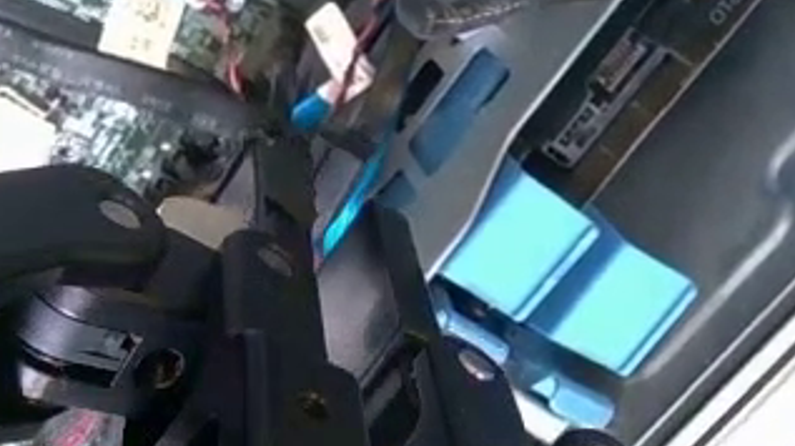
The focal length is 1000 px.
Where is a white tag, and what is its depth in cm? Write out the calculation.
Location: (146, 6)
Edge pixels: (108, 8), (177, 30)
Size in the image = √((177 - 108)² + (30 - 8)²) = 72 px
Physical size ≈ 1.3 cm
Depth = focal length × physical size / size in the image = 1000 × 1.3 / 72 = 18.1 cm
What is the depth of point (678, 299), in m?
0.211
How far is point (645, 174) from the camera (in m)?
0.264
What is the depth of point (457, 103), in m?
0.227
